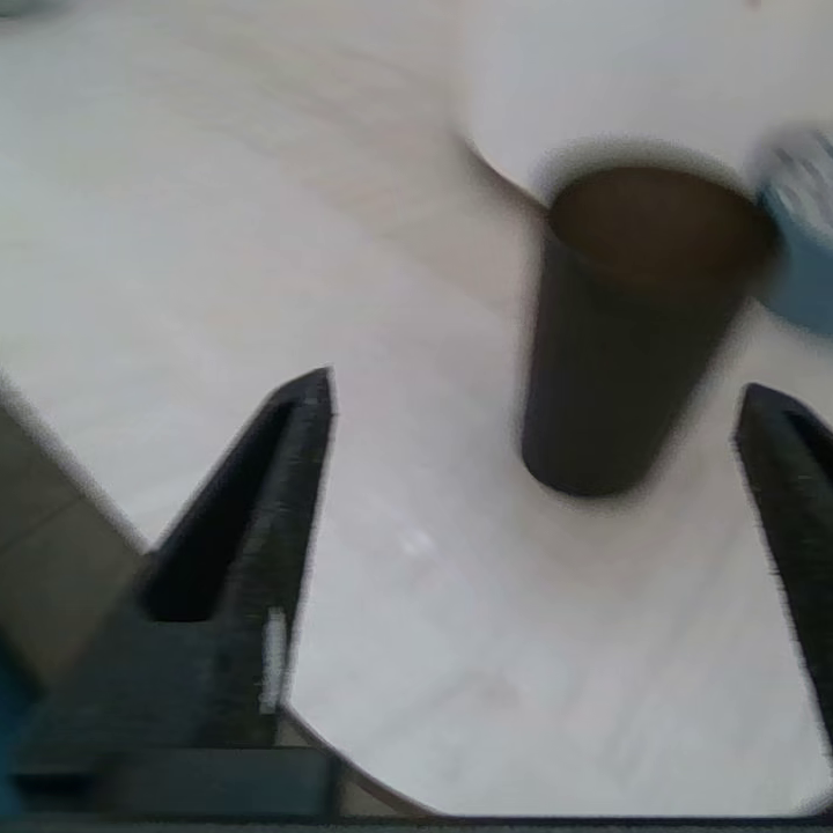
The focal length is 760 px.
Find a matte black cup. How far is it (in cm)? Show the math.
Position in the image: (663, 244)
Opposite edges: (523, 460), (700, 175)
Apparent size = sqrt((700 - 523)^2 + (460 - 175)^2) = 335 px
Actual size ≈ 13.2 cm
Depth = focal length * actual size / apparent size = 760 * 13.2 / 335 = 29.9 cm
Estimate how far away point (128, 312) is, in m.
0.377
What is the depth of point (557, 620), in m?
0.287
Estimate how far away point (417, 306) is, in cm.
39.6
